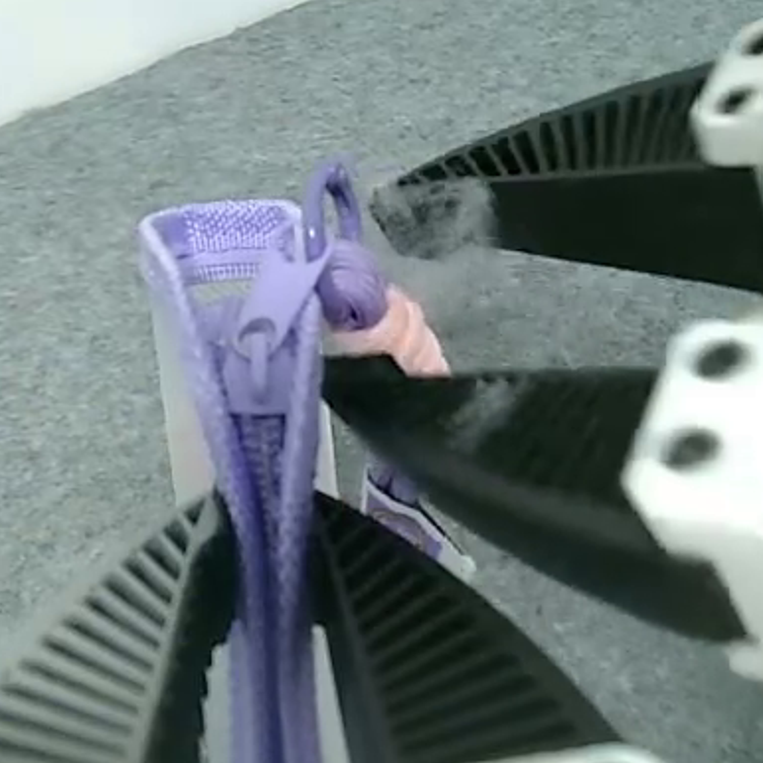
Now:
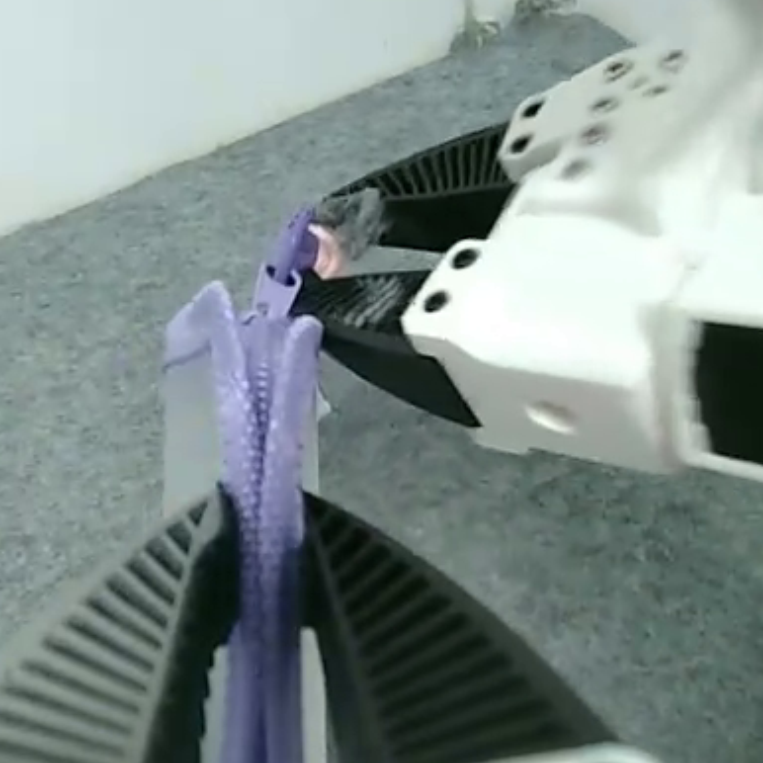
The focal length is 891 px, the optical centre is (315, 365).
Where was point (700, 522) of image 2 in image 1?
hidden
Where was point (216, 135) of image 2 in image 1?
[233, 15]
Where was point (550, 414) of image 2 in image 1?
moved
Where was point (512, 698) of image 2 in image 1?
on the gripper
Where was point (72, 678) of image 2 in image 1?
on the gripper
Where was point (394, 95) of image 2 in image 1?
out of view
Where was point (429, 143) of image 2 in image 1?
[465, 29]
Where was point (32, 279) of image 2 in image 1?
[36, 173]
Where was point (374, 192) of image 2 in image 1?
moved
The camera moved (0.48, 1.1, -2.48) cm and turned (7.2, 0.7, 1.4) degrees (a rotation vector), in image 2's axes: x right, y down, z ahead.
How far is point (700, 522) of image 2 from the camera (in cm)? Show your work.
Same point in image 1: hidden, so can't triangulate
Depth ≈ 39.8 cm
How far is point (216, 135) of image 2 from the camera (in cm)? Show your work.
Same point in image 1: (233, 15)
Lens distortion: small
With the camera's turn undone = (233, 15) rotated by (-7.2, -0.7, -1.4) degrees = (219, 141)
Shift in y = 141 - 135 = 6 px, too small to triangulate
Depth ≈ 61.9 cm
